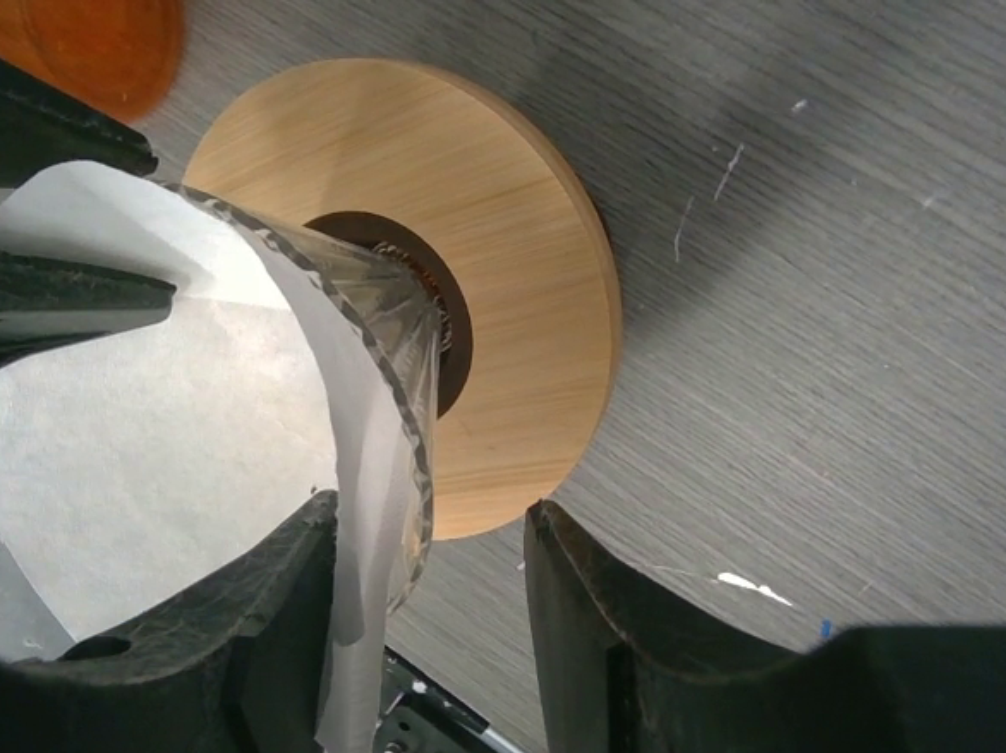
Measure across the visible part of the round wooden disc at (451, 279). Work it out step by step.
Physical size ≈ 10.6 cm
Edge pixels: (300, 66), (578, 459)
Apparent size = √((578 − 300)² + (459 − 66)²) = 481 px
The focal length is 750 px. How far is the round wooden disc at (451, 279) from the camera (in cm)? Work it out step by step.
Distance = focal length × physical size ÷ apparent size = 750 × 10.6 ÷ 481 = 16.5 cm
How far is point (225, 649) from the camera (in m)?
0.072
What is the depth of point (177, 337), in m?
0.151
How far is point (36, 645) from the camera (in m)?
0.520
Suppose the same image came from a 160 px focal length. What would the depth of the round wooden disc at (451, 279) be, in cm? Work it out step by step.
Distance = focal length × physical size ÷ apparent size = 160 × 10.6 ÷ 481 = 3.5 cm
